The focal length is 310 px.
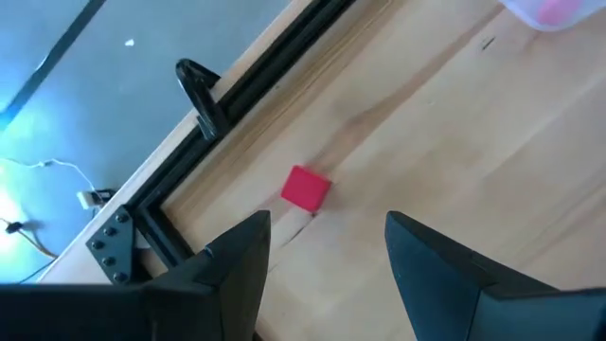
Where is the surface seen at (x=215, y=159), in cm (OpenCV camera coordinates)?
(-8.8, -1.3, 29.9)

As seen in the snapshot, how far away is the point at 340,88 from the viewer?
0.27 metres

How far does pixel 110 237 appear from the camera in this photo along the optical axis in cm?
29.5

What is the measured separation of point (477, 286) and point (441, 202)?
202mm

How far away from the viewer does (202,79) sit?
277 mm

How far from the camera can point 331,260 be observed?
270 millimetres

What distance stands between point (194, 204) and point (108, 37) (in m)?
1.07

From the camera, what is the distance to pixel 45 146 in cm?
109.1

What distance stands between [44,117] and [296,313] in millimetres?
1294

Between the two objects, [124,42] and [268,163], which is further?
[124,42]

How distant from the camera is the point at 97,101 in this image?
105.0cm

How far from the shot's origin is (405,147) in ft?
0.84

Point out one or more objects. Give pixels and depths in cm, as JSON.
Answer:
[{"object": "red cube", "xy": [305, 188], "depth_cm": 24.7}]

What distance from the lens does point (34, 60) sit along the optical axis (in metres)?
1.17

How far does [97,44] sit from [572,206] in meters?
1.34

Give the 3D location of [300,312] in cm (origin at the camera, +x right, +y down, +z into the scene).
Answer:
(-0.4, 12.5, 27.6)

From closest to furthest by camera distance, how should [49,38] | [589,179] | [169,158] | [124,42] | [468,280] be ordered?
1. [468,280]
2. [589,179]
3. [169,158]
4. [124,42]
5. [49,38]

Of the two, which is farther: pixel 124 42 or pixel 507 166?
pixel 124 42
